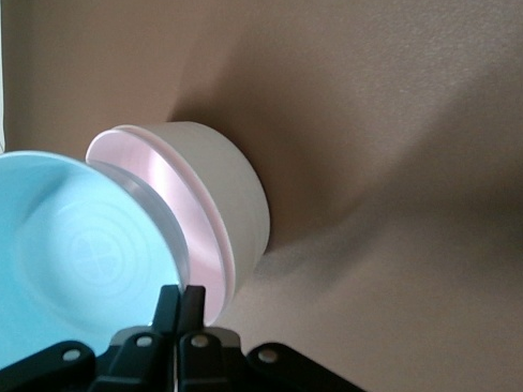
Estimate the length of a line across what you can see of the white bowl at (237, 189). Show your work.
Physical span: about 9.3 cm
Edges: (141, 126), (250, 271)
Span in the image = sqrt((250 - 141)^2 + (271 - 126)^2) = 181 px
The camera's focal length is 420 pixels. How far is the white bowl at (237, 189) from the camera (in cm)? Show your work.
Distance = focal length * physical span / span in the image = 420 * 9.3 / 181 = 21.6 cm
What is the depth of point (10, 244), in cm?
19.5
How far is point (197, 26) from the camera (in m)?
0.223
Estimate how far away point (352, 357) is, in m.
0.229
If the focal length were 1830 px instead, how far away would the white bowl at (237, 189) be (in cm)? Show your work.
Distance = focal length * physical span / span in the image = 1830 * 9.3 / 181 = 94.0 cm
